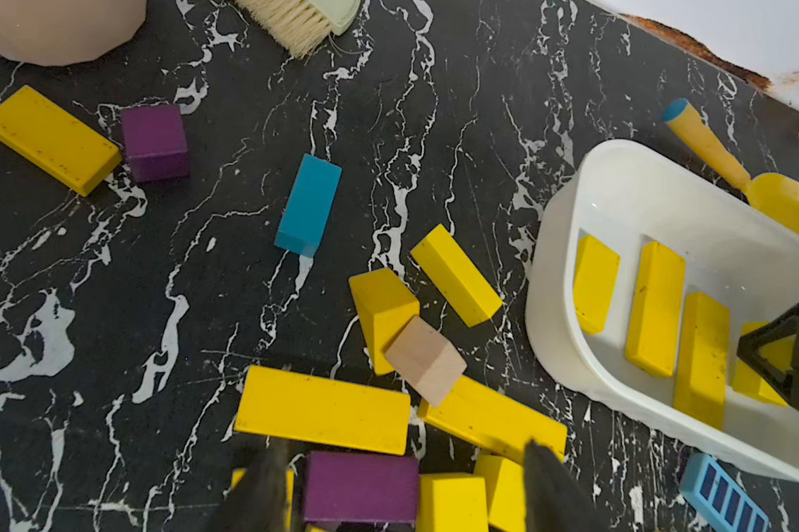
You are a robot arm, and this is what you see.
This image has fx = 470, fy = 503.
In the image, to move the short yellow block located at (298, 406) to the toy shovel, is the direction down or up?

up

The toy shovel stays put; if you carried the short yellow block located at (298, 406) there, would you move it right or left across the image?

right

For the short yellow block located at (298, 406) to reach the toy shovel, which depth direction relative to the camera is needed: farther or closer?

farther

